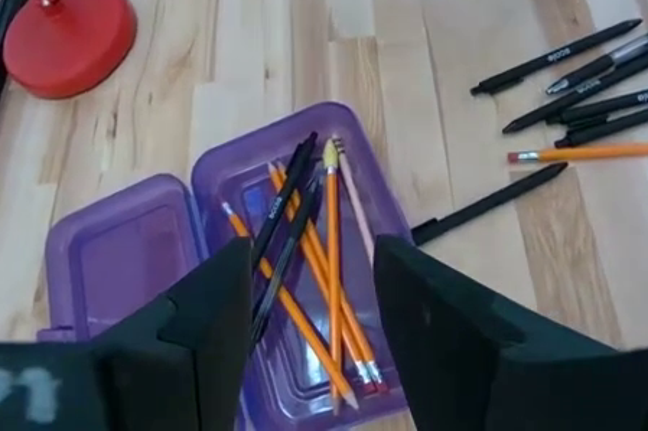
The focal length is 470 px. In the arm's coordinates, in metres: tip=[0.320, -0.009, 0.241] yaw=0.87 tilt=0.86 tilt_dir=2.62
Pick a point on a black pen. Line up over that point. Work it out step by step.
Black pen: at (426, 231)
Spot straight below the gripper: (363, 367)
Error right in the image ≈ 0.055 m
Error up in the image ≈ 0.092 m
Image right, in the arm's axes = (cos(yaw), sin(yaw)) = (cos(0.87), sin(0.87)) = (0.645, 0.764)
Image up, in the arm's axes = (-sin(yaw), cos(yaw)) = (-0.764, 0.645)
Move = error right × image right + error up × image up = 0.055 × (0.645, 0.764) + 0.092 × (-0.764, 0.645) = (-0.035, 0.101) m
Goal = tip + move = (0.320, -0.009) + (-0.035, 0.101) = (0.285, 0.092) m
Distance to move = √((-0.035)² + 0.101²) = 0.107 m
Lined up to begin with (within 0.02 m)? 0.107 ≥ 0.02, so no
